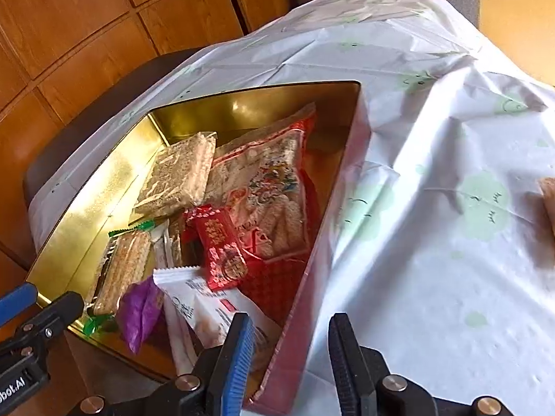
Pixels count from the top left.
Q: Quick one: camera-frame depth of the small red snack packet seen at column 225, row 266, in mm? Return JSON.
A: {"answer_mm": 199}
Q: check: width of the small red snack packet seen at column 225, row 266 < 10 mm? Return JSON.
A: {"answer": false}
